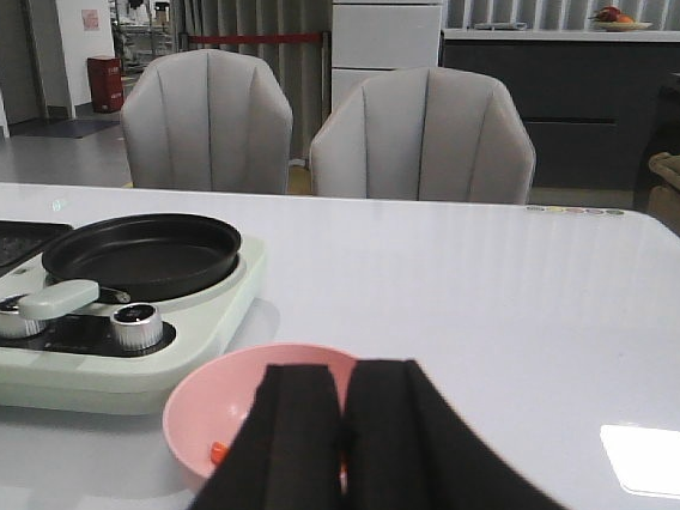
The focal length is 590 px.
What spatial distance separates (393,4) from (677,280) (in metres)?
2.756

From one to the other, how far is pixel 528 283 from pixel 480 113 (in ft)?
2.419

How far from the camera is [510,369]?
1.599ft

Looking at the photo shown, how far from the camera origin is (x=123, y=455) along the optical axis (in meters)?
0.384

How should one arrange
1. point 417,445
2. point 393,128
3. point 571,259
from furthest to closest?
point 393,128, point 571,259, point 417,445

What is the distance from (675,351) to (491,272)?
0.656 ft

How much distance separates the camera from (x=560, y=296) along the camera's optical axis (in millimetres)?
615

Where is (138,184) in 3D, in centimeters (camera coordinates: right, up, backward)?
(-59.1, 20.5, -171.6)

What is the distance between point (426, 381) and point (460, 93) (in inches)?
50.70

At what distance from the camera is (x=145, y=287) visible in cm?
44.7

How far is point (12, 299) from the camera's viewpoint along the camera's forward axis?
410 millimetres

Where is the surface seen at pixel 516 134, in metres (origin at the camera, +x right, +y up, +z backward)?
(0.362, 0.247, -1.216)

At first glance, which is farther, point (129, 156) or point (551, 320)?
point (129, 156)

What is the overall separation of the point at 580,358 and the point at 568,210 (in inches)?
16.72

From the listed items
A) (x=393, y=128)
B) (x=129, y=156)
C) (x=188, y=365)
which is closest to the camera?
(x=188, y=365)

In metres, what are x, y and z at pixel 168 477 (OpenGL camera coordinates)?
(-0.107, -0.138, -0.368)

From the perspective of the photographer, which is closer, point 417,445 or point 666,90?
point 417,445

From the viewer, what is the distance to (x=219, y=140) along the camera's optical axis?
1.803 m

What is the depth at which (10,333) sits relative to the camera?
15.66 inches

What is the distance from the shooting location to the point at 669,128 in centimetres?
192.6

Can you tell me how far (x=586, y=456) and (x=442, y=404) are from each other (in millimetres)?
347

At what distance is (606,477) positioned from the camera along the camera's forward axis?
1.236 ft

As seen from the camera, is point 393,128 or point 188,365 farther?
point 393,128
